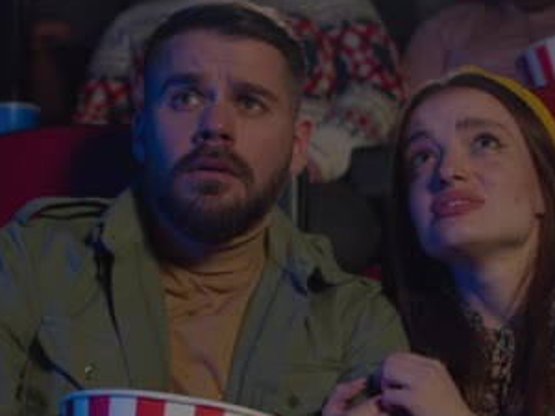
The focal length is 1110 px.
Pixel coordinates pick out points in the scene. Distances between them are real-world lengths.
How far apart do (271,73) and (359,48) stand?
0.98 meters

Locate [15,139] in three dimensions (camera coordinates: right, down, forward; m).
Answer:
(-0.35, -0.09, 1.48)

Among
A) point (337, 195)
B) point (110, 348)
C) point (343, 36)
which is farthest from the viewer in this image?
point (343, 36)

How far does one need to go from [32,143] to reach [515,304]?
658 mm

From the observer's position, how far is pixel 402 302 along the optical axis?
1329 mm

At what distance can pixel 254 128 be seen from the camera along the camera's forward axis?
1252 mm

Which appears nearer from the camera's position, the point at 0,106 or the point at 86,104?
the point at 0,106

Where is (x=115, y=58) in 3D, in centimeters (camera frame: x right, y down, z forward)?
(-35, -33, 243)

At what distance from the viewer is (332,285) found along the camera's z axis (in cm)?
132

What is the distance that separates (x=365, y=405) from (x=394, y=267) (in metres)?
0.31

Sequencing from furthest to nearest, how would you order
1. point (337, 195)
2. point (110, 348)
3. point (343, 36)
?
point (343, 36), point (337, 195), point (110, 348)

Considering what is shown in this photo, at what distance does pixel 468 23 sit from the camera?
2.59m

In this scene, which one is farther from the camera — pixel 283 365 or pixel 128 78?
pixel 128 78

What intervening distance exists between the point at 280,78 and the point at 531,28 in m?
1.40

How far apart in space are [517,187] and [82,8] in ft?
6.18

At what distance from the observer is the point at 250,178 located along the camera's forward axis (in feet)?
4.04

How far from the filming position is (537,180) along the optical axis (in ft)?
4.26

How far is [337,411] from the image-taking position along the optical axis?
1.12 metres

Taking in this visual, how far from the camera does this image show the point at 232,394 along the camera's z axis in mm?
1193

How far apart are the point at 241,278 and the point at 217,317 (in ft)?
0.20

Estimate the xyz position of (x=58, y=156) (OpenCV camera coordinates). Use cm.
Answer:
(-29, -7, 146)

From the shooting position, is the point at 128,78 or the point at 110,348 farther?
the point at 128,78

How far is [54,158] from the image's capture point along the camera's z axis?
4.79 ft
